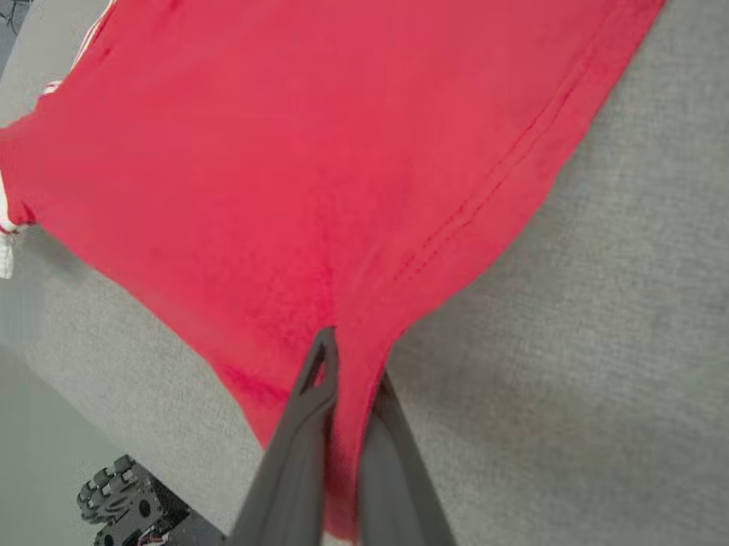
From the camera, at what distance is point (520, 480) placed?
5.71 inches

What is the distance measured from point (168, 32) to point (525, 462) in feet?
1.01

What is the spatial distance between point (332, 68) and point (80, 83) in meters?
0.20

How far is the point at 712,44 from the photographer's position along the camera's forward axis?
0.15m

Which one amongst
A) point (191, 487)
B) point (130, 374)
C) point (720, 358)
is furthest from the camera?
point (130, 374)

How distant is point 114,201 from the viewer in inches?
8.25

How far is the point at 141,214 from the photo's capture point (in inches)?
8.03

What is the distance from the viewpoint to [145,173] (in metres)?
0.21

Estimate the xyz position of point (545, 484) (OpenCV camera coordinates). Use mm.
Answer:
(67, 78, 142)

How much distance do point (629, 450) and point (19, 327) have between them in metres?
0.40

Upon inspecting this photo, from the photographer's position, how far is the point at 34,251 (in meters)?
0.28

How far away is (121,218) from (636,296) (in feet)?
0.82

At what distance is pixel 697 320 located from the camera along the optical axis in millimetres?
136

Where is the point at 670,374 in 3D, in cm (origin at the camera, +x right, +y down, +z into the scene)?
(10.6, 3.5, 13.6)

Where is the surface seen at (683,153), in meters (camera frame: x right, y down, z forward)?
(0.120, -0.045, 0.147)

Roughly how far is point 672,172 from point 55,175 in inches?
12.59

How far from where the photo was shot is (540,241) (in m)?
0.16

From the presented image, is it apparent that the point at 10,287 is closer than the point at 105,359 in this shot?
No

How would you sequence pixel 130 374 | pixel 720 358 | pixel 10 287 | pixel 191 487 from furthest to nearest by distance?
pixel 10 287 > pixel 130 374 > pixel 191 487 > pixel 720 358

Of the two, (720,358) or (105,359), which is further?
(105,359)

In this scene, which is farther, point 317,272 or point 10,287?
point 10,287

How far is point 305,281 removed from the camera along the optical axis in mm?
172

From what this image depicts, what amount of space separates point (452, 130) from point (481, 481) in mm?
142
